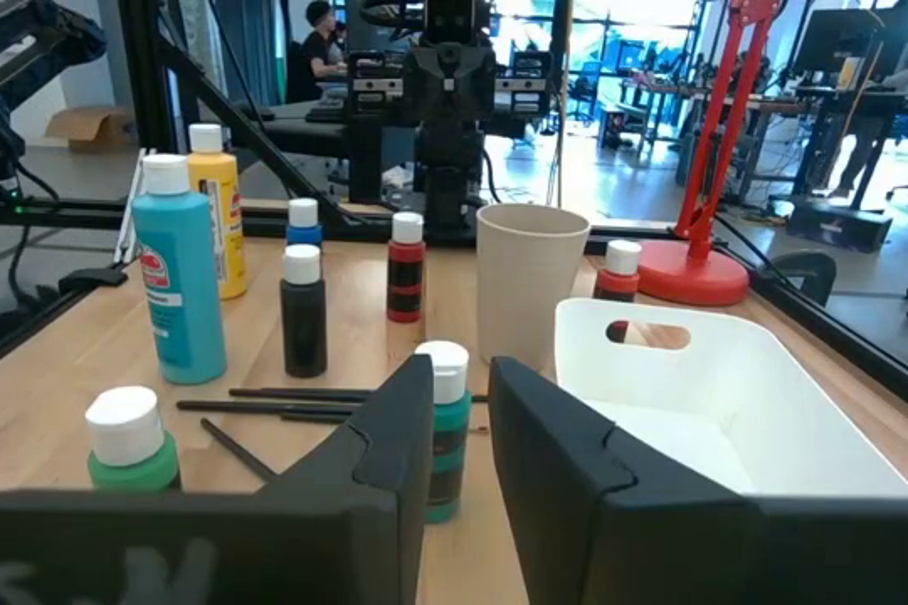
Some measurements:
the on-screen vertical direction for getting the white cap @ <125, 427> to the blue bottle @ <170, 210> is up
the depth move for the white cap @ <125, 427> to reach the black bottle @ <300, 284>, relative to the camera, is farther
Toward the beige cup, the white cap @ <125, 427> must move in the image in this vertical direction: up.
